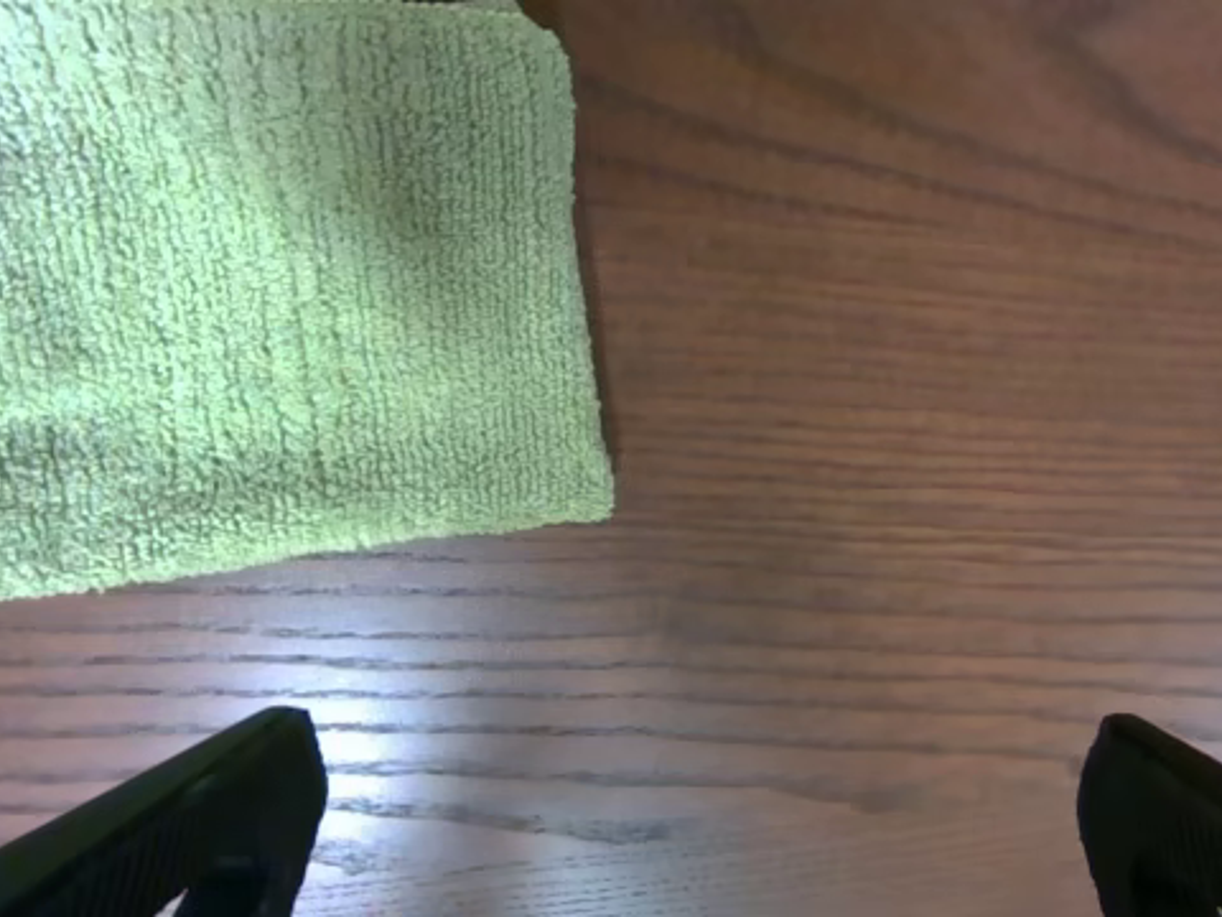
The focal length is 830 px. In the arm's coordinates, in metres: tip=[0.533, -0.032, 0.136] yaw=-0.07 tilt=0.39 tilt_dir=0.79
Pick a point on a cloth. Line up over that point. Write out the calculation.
Cloth: pixel (232, 345)
Where the gripper would land: (567, 517)
Gap right in the image ≈ -0.071 m
Gap up in the image ≈ 0.043 m
Image right, in the arm's axes = (cos(yaw), sin(yaw)) = (cos(-0.07), sin(-0.07)) = (0.998, -0.070)
Image up, in the arm's axes = (-sin(yaw), cos(yaw)) = (0.070, 0.998)
Move = gap right × image right + gap up × image up = -0.071 × (0.998, -0.070) + 0.043 × (0.070, 0.998) = (-0.068, 0.048) m
New position = tip + move = (0.533, -0.032) + (-0.068, 0.048) = (0.465, 0.016) m
Distance to move = √((-0.068)² + 0.048²) = 0.083 m
Already lined up (within 0.02 m)? 0.083 ≥ 0.02, so no
